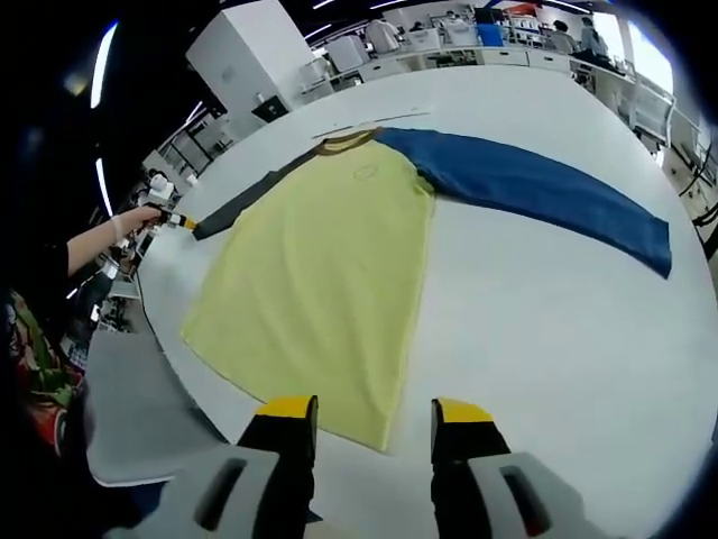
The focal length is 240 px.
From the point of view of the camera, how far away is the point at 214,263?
34.2 cm

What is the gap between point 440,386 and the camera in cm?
13.5

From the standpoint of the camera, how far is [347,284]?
8.08 inches

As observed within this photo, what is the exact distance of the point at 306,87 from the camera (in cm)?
184.4

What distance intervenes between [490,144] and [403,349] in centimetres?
27.4

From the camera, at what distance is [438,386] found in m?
0.14

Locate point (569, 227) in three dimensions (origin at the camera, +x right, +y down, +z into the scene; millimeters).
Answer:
(173, -52, 148)

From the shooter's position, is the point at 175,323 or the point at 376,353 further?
the point at 175,323

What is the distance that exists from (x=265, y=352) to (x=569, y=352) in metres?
0.25

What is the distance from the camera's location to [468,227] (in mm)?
187

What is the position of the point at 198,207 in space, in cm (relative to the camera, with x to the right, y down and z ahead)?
(-65.0, -30.0, 68.1)

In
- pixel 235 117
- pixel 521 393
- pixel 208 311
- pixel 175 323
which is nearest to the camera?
pixel 521 393

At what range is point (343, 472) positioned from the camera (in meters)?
0.12

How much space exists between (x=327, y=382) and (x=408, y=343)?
6.8 cm

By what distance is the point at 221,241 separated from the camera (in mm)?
376

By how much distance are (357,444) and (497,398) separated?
0.310 feet

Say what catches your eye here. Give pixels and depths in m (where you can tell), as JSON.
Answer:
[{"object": "grey flat sheet", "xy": [135, 410]}, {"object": "thin pale strip", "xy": [376, 116], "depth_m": 0.416}, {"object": "white table", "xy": [539, 326], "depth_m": 0.126}]

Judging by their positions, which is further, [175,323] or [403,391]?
[175,323]
